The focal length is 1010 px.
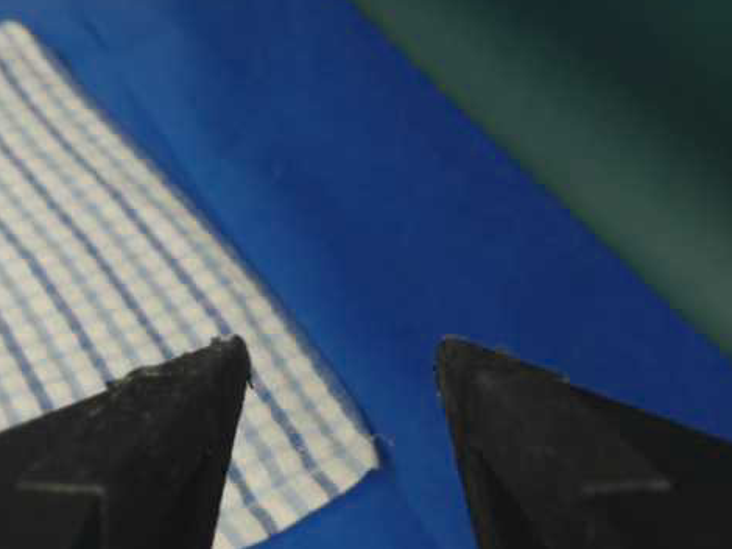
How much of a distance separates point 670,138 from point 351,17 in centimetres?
23.7

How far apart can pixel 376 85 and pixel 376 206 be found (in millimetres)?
111

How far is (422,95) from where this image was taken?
590 mm

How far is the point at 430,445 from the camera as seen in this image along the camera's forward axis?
16.00 inches

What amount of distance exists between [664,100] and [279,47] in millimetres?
233

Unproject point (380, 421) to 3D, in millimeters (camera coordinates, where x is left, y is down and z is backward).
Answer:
(-6, 60, -413)

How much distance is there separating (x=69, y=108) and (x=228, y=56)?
10.2cm

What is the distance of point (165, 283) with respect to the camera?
0.458 metres

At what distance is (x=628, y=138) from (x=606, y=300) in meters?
0.089

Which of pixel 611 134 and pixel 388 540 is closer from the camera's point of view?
pixel 388 540

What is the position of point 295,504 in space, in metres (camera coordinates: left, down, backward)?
(0.027, 0.087, -0.380)

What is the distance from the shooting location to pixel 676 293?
1.576 ft

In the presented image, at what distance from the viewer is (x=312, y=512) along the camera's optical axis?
37.9cm

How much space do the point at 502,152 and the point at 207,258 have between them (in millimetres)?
180

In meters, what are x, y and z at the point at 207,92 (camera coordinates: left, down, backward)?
(0.089, -0.102, -0.572)

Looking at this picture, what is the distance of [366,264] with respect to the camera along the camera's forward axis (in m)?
0.480

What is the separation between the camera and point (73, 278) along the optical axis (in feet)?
1.491

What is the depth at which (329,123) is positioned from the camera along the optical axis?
0.561 metres

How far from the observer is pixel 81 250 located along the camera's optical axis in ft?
1.537
